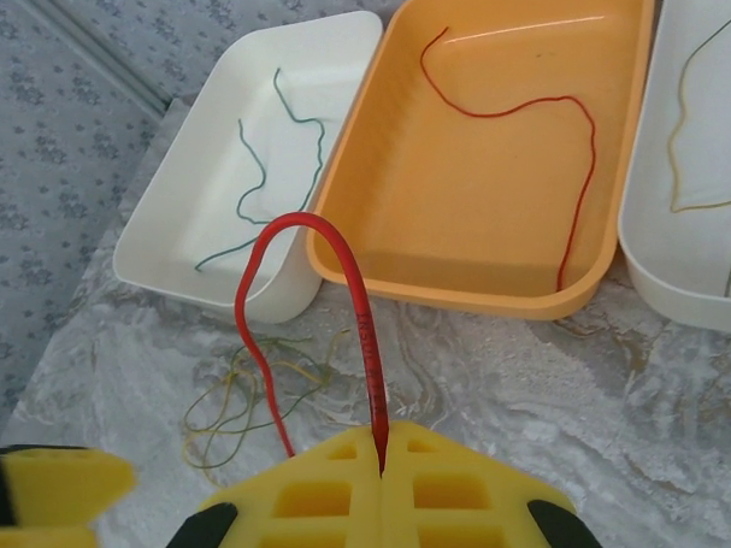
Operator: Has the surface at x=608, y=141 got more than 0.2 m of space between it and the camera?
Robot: Yep
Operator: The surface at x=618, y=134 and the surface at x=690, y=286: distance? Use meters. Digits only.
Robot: 0.141
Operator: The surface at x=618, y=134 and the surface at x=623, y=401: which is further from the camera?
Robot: surface at x=618, y=134
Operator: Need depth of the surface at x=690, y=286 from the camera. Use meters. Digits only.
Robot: 0.324
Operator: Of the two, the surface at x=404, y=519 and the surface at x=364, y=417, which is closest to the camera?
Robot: surface at x=404, y=519
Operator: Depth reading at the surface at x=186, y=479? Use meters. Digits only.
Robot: 0.455
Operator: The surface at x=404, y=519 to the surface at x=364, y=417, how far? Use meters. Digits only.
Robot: 0.351
